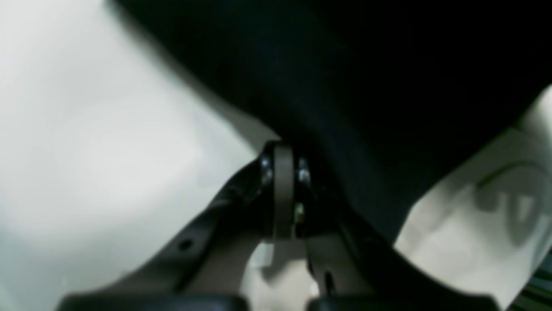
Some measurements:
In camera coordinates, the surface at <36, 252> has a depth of 11 cm.
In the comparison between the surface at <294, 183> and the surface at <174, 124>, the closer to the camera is the surface at <294, 183>.
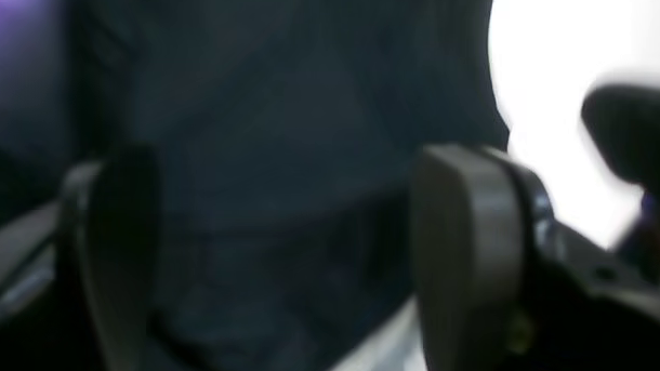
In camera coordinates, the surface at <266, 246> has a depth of 19 cm.
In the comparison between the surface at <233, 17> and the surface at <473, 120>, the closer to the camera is the surface at <233, 17>.
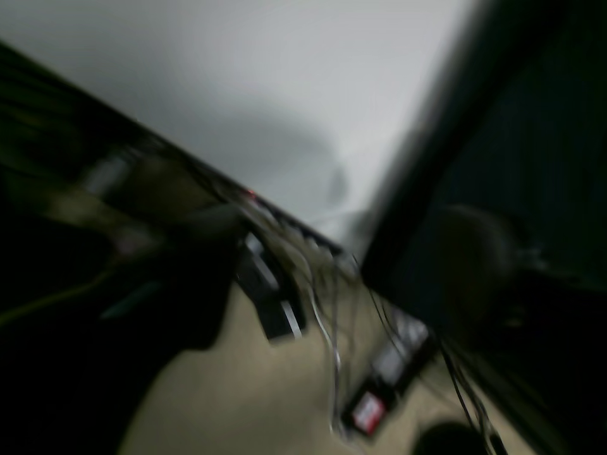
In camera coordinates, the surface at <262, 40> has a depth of 15 cm.
